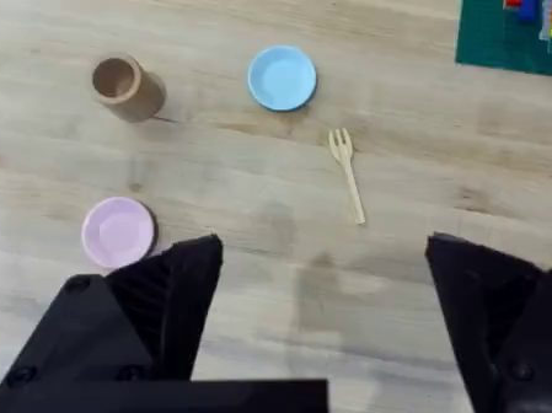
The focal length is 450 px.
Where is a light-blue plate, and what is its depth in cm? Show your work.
Pixel: (282, 71)
Opposite edges: (248, 78), (316, 78)
Span in pixels = 316 − 248 = 68 px
Actual span ≈ 7.8 cm
Distance = focal length × actual span ÷ span in pixels = 450 × 7.8 ÷ 68 = 51.6 cm
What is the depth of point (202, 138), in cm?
52.3
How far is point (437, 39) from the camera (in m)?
0.540
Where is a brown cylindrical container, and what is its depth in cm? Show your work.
Pixel: (128, 87)
Opposite edges: (111, 109), (142, 69)
Span in pixels = √((142 − 111)² + (109 − 69)²) = 51 px
Actual span ≈ 5.3 cm
Distance = focal length × actual span ÷ span in pixels = 450 × 5.3 ÷ 51 = 46.8 cm
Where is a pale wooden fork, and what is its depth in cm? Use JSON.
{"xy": [342, 146], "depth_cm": 51.6}
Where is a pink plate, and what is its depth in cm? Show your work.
Pixel: (117, 231)
Opposite edges: (82, 232), (154, 232)
Span in pixels = 154 − 82 = 72 px
Actual span ≈ 8.1 cm
Distance = focal length × actual span ÷ span in pixels = 450 × 8.1 ÷ 72 = 50.6 cm
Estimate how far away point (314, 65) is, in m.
0.533
